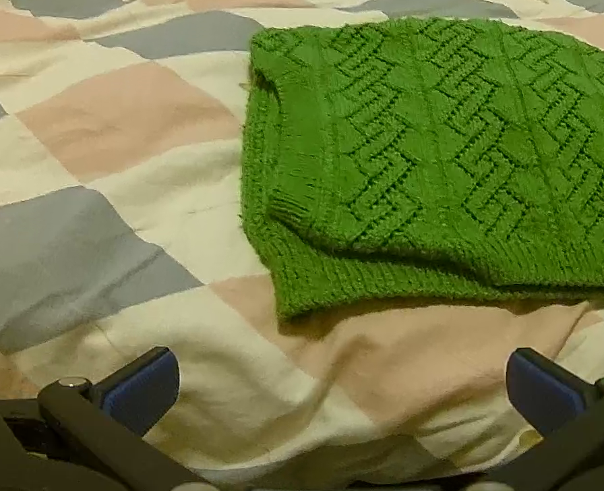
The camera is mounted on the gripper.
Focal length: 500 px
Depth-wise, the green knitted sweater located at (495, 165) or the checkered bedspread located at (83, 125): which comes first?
green knitted sweater

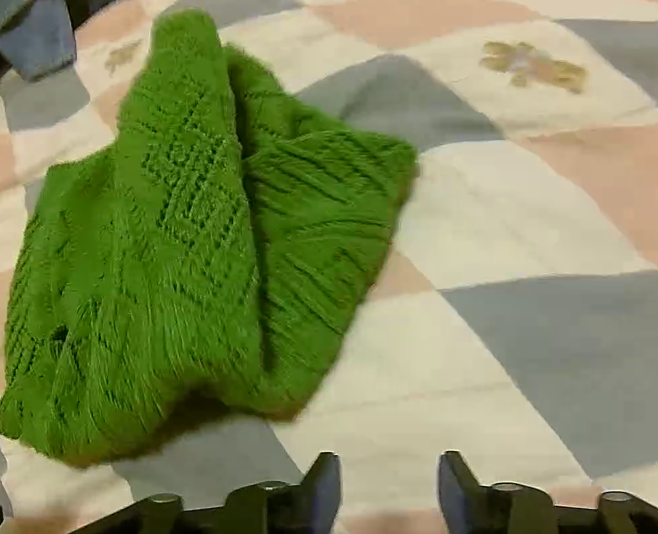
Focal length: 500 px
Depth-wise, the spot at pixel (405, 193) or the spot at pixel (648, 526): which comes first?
spot at pixel (648, 526)

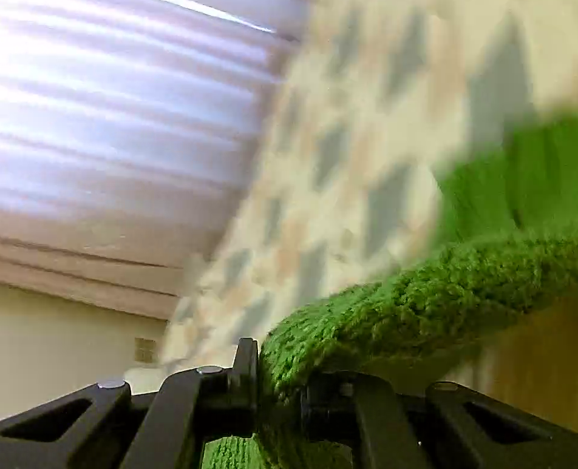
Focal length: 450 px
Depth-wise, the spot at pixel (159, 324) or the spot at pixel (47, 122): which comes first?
spot at pixel (47, 122)

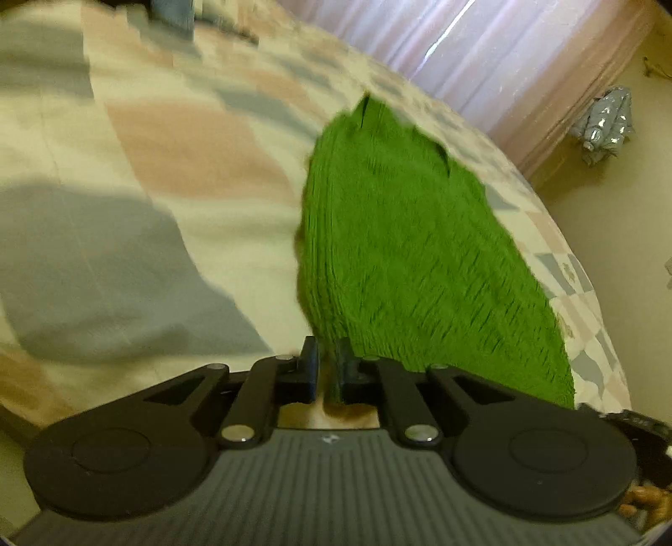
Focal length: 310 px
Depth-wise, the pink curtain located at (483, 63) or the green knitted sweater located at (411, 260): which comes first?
green knitted sweater

